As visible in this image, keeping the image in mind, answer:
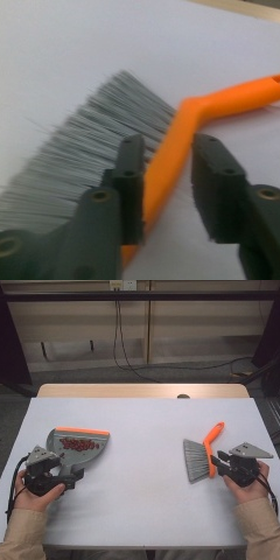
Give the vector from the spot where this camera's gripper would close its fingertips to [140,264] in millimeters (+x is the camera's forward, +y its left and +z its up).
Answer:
(6, 11, -52)

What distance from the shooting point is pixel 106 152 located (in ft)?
0.534

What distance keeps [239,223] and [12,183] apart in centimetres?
12.2

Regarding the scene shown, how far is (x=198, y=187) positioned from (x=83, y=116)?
113 millimetres

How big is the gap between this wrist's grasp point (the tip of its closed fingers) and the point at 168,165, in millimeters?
18

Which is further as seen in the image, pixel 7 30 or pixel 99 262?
pixel 7 30

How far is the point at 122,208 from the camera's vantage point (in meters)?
0.078

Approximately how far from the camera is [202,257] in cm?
12.0

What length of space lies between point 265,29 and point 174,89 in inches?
6.08

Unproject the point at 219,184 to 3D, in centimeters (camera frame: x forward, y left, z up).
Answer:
(7.4, -2.4, -1.3)

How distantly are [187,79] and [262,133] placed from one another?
74 mm

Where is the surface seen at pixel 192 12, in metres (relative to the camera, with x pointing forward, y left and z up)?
(0.295, -0.063, 0.150)

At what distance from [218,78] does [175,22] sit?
0.336 ft

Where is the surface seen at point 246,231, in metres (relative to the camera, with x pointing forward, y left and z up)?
(0.069, -0.030, -0.025)

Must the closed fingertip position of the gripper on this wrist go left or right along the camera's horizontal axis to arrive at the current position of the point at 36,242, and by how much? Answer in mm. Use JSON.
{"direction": "left", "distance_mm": 36}

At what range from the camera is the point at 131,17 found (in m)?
0.281

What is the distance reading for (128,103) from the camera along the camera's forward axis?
18.9cm

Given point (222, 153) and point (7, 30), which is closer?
point (222, 153)

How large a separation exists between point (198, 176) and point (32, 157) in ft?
0.354

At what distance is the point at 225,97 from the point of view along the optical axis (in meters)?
0.177

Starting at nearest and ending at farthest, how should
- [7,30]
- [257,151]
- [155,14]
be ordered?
[257,151], [7,30], [155,14]

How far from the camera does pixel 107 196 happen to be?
0.233ft

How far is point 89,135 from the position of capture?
169 mm

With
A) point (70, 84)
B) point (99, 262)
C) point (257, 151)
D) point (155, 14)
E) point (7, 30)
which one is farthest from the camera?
point (155, 14)

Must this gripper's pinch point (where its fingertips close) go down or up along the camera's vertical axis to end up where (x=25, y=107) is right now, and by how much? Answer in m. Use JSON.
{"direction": "up", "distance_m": 0.029}

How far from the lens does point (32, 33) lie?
0.251 meters

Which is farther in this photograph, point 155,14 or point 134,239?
point 155,14
